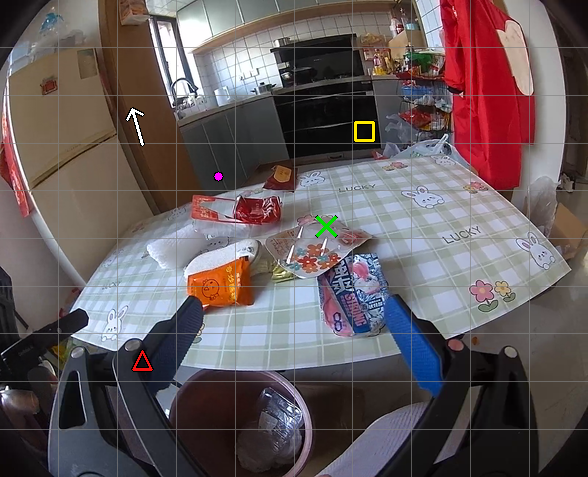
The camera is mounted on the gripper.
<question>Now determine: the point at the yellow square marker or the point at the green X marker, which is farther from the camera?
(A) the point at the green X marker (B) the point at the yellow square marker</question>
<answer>(B) the point at the yellow square marker</answer>
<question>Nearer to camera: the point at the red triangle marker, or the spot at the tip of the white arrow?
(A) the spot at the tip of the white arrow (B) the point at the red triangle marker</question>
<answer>(B) the point at the red triangle marker</answer>
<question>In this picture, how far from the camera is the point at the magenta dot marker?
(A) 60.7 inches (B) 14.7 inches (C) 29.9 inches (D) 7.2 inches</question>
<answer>(A) 60.7 inches</answer>
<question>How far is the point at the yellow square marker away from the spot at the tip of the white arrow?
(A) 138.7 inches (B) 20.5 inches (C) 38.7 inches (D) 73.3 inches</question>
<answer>(D) 73.3 inches</answer>
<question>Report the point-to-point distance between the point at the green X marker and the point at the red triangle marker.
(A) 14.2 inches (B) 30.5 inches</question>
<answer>(A) 14.2 inches</answer>
